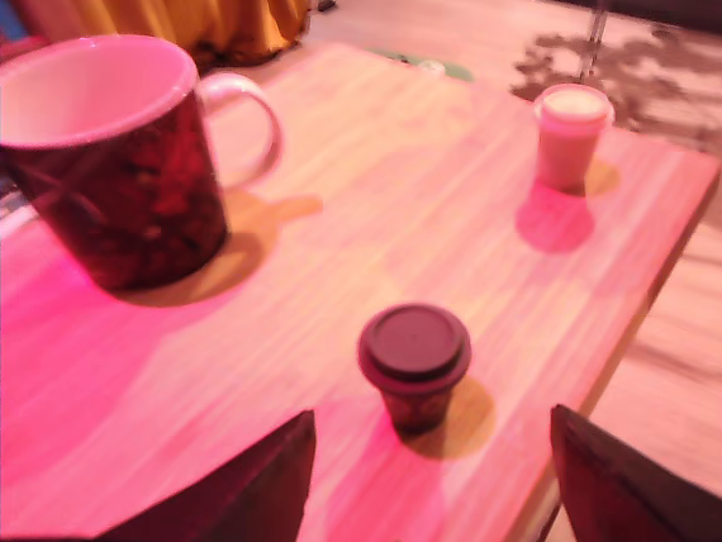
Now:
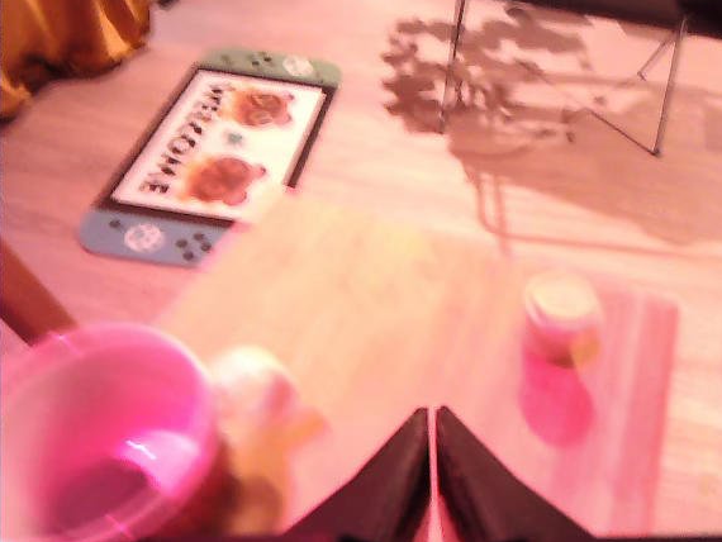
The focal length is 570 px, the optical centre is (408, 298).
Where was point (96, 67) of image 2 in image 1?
[256, 56]
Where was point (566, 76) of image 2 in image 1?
[708, 96]
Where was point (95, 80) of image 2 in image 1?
[253, 67]
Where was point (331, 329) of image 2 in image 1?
[351, 144]
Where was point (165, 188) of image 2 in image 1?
hidden
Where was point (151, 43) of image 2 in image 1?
[305, 42]
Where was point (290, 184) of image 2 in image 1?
hidden
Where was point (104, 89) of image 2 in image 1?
[261, 72]
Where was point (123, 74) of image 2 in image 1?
[278, 63]
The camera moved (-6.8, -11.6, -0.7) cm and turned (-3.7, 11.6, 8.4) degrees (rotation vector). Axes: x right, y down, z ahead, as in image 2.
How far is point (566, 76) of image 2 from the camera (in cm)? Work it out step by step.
Same point in image 1: (708, 96)
Lens distortion: small
With the camera's turn undone = (708, 96) rotated by (3.7, -11.6, -8.4) degrees = (547, 39)
Shift in y = 39 - 76 = -37 px
Pixels from centre = 39 - 298 = -259 px
Depth = (focal length * move down - pixels from centre * move ahead) / shift = (570 * (-11.6) - (-259) * (-0.7)) / (-37) = (-6612 - 181.3) / (-37) = -6793.3 / (-37) = 183.6 cm
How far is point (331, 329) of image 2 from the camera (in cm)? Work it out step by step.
Same point in image 1: (351, 144)
Lens distortion: small
With the camera's turn undone = (351, 144) rotated by (3.7, -11.6, -8.4) degrees = (202, 115)
Shift in y = 115 - 329 = -214 px
Pixels from centre = 115 - 298 = -183 px
Depth = (focal length * move down - pixels from centre * move ahead) / shift = (570 * (-11.6) - (-183) * (-0.7)) / (-214) = (-6612 - 128.1) / (-214) = -6740.1 / (-214) = 31.5 cm
